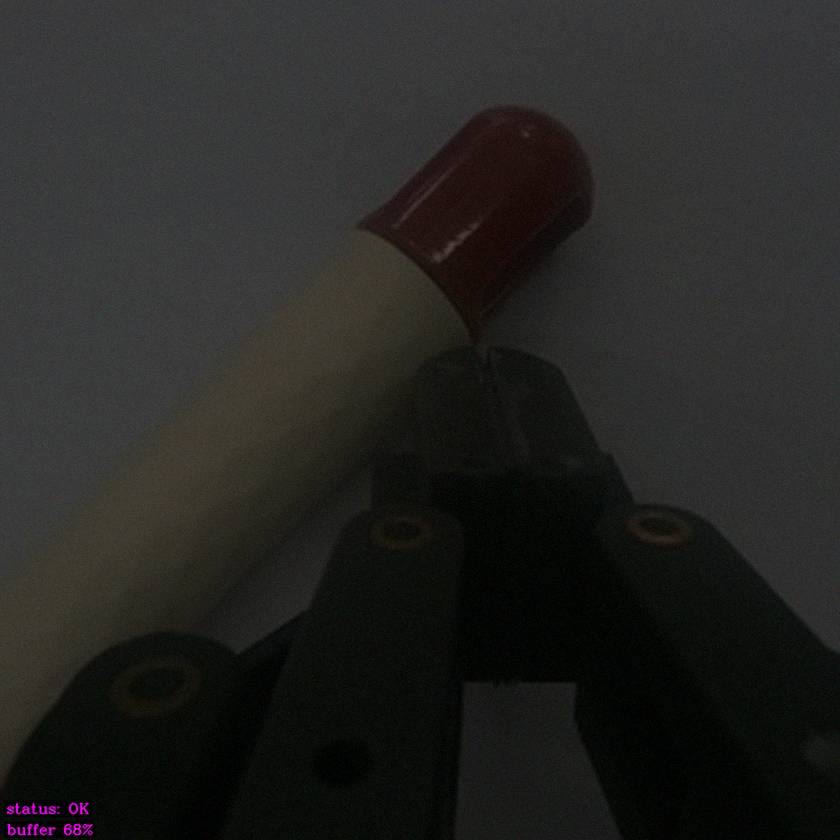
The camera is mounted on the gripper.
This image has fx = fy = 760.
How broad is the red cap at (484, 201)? About 30 mm across.
